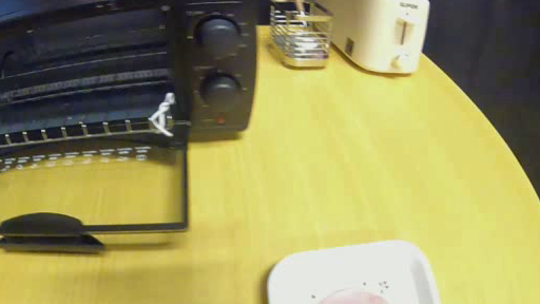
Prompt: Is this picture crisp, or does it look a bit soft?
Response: A bit soft and blurry.

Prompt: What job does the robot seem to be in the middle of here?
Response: It may be getting ready to put something into the open toaster oven, though the photo doesn't show for certain.

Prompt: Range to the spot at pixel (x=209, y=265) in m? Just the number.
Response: 0.278

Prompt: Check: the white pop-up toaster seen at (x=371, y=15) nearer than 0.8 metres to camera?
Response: Yes.

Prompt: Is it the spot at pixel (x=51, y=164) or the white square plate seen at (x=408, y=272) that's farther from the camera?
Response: spot at pixel (x=51, y=164)

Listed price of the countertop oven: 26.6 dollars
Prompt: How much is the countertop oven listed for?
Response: The countertop oven is listed at 26.6 dollars.

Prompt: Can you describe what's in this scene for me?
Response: A black toaster oven with its door open sits on a yellowish wooden table with a curved edge. Behind it are a small metal wire basket and a cream-white toaster. A white square dish with something pink in it is partly visible at the bottom.

